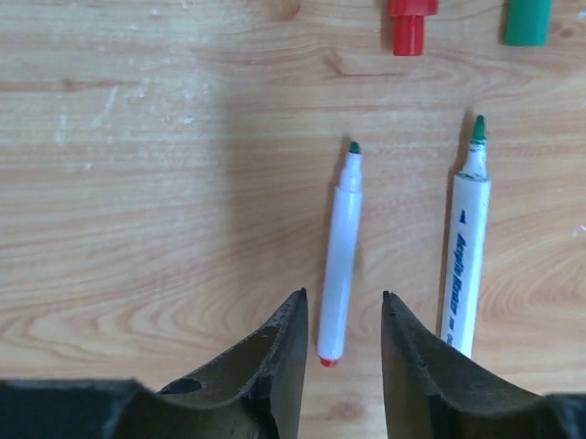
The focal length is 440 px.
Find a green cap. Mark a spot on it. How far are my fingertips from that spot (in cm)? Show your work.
Where the fingertips would meet: at (344, 301), depth ≈ 14.9 cm
Green cap: at (520, 30), depth ≈ 13.2 cm
Forward = object depth − fingertip depth = 13.2 − 14.9 = -1.7 cm
Right of the fingertips ≈ 5.3 cm
Down from the fingertips ≈ -8.3 cm
Distance = √(forward² + right² + down²) = √((-1.7)² + 5.3² + (-8.3)²) = 10.0 cm
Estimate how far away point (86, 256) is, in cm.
14.6
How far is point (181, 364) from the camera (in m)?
0.171
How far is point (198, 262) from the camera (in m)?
0.154
